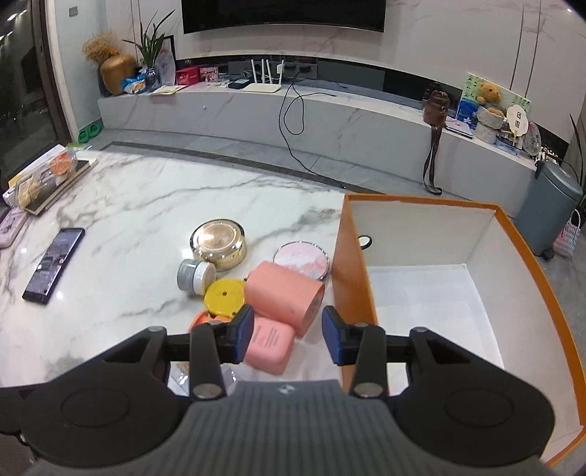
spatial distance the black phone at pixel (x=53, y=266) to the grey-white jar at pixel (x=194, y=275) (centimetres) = 29.0
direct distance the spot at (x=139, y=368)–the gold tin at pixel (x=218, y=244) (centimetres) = 29.1
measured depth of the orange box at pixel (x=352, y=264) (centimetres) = 23.4
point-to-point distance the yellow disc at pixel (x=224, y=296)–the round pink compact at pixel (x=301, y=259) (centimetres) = 10.7
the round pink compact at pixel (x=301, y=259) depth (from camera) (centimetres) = 34.7
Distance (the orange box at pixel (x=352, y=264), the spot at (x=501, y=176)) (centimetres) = 127.3
